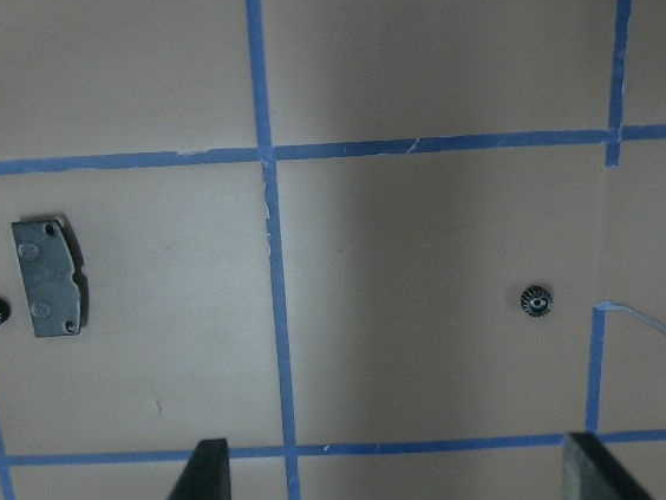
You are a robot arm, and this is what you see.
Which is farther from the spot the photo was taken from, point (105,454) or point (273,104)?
point (105,454)
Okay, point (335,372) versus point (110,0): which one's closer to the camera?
point (110,0)
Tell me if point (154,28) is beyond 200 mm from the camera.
Yes.
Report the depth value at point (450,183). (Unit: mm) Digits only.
388
